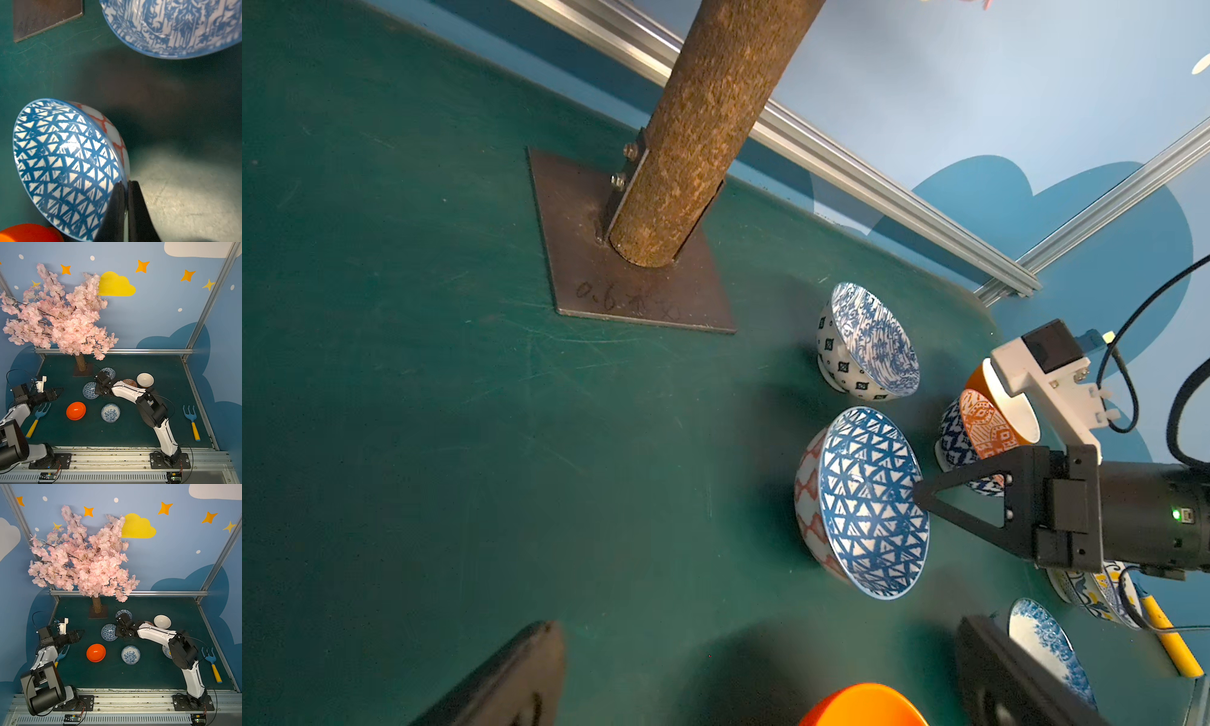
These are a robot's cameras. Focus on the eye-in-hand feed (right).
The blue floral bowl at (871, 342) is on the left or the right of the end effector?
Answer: right
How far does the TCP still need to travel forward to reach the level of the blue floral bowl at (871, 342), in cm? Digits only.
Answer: 32.8
